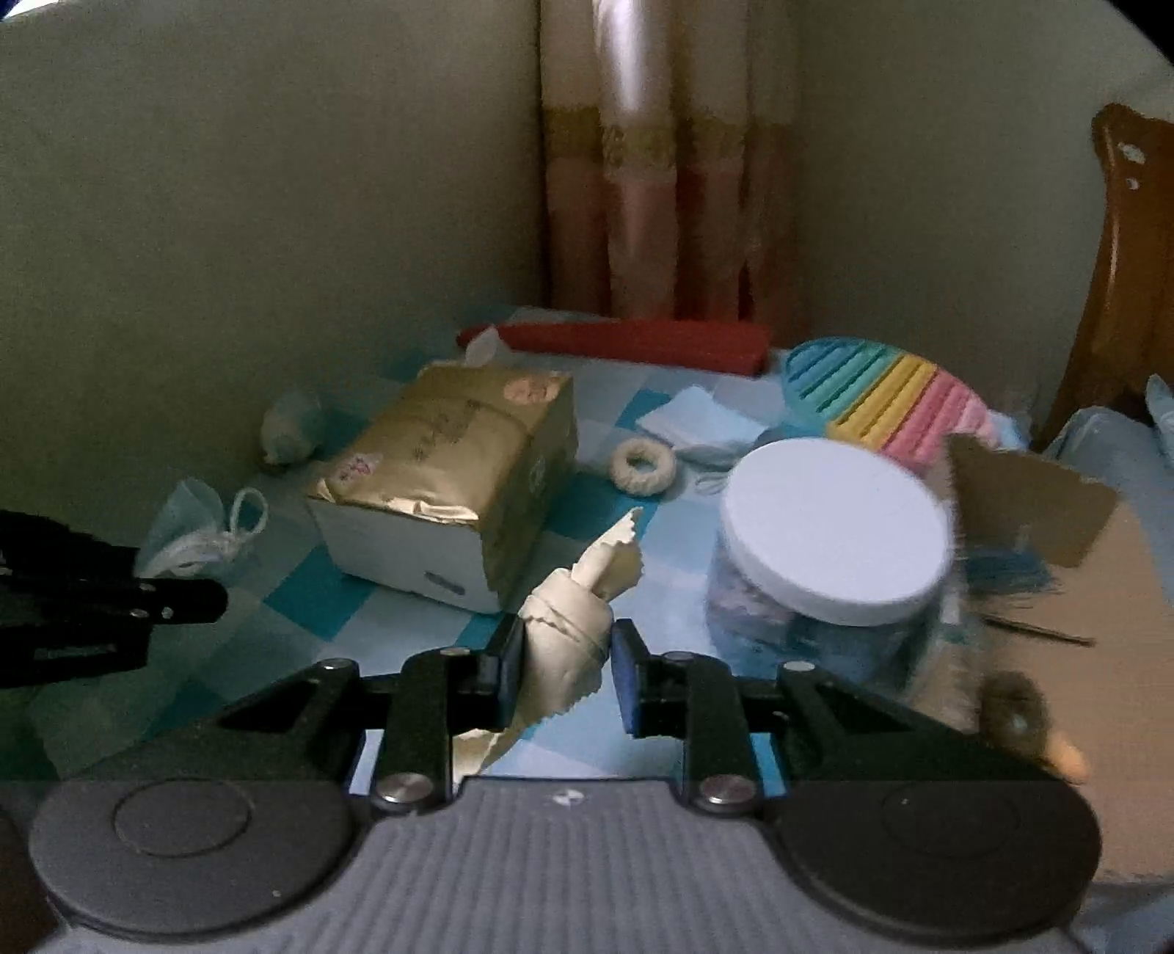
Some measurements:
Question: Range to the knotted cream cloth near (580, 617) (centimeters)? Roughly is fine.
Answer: 15 cm.

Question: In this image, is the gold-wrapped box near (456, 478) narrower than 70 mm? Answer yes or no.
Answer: No.

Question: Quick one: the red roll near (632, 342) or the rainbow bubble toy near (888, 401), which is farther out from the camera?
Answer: The red roll.

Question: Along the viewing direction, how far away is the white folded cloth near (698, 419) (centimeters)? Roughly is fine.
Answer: 32 cm.

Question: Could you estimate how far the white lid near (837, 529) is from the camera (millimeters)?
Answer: 186 mm.

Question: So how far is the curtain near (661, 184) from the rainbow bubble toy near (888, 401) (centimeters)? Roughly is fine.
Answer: 30 cm.

